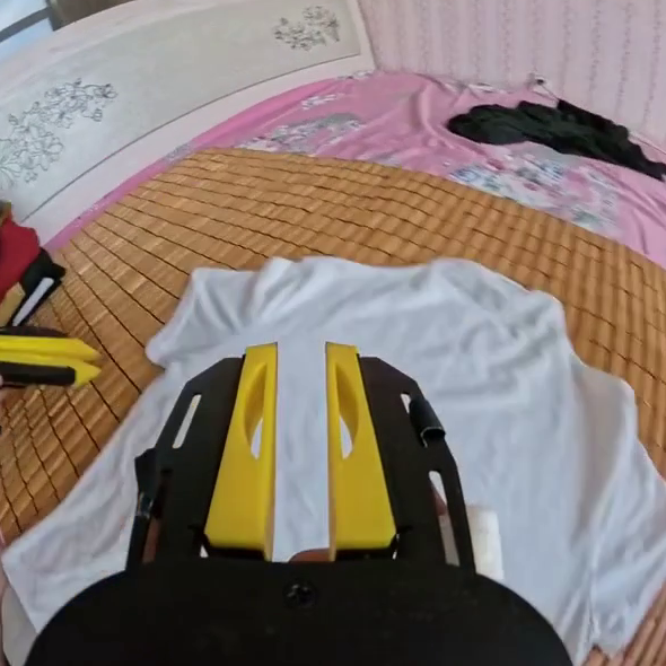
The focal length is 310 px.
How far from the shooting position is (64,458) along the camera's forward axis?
10.63 inches

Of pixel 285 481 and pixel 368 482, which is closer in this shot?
pixel 368 482

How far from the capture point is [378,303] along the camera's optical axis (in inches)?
14.11

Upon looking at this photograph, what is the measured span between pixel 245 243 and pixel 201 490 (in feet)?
1.505

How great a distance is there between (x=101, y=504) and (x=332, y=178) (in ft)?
2.063

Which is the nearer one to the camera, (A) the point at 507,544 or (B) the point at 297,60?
(A) the point at 507,544

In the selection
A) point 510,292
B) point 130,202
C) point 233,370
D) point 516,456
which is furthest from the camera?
point 130,202

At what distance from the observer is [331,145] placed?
706 millimetres

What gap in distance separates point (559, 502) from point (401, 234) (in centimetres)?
37.9

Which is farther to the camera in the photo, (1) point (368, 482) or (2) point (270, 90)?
(2) point (270, 90)

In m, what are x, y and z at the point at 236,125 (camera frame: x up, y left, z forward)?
(0.723, 0.318, 0.929)

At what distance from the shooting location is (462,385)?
0.290 metres

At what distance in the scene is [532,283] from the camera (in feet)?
1.181

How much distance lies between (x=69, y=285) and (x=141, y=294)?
247 mm

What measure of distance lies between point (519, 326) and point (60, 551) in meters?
0.552

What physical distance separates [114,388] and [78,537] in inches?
7.16

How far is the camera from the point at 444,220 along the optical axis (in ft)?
1.492

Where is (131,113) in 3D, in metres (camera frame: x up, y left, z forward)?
(0.674, 0.587, 0.693)

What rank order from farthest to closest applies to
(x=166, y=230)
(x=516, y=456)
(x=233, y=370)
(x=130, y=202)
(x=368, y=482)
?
(x=130, y=202) → (x=166, y=230) → (x=516, y=456) → (x=233, y=370) → (x=368, y=482)

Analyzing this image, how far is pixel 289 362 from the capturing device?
0.323 metres

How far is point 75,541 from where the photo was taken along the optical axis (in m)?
0.208

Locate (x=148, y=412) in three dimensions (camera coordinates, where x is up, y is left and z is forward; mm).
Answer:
(-85, 197, 294)

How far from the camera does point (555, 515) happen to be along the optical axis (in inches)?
8.09
